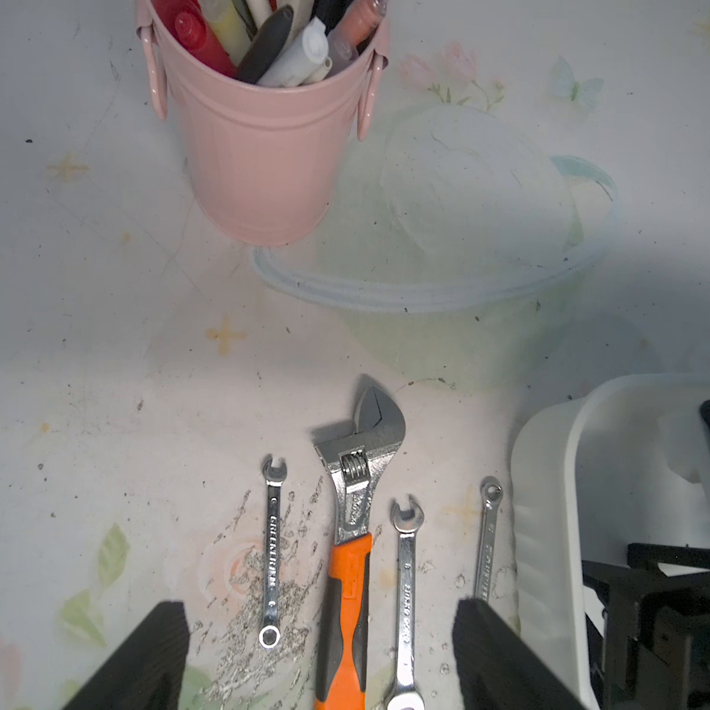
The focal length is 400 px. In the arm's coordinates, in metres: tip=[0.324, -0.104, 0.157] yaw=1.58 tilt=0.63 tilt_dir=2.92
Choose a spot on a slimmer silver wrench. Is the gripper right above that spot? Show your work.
Slimmer silver wrench: pixel (274, 474)
Going straight down, the gripper lands at: (277, 505)
Error right in the image ≈ -0.002 m
Error up in the image ≈ 0.017 m
Image right, in the arm's axes = (cos(yaw), sin(yaw)) = (cos(1.58), sin(1.58)) = (-0.009, 1.000)
Image up, in the arm's axes = (-sin(yaw), cos(yaw)) = (-1.000, -0.009)
Move = error right * image right + error up * image up = -0.002 * (-0.009, 1.000) + 0.017 * (-1.000, -0.009) = (-0.017, -0.002) m
Target = tip + move = (0.324, -0.104) + (-0.017, -0.002) = (0.307, -0.106) m
Distance to move = sqrt((-0.017)^2 + (-0.002)^2) = 0.017 m
Lined up (within 0.02 m)? 0.017 < 0.02, so yes
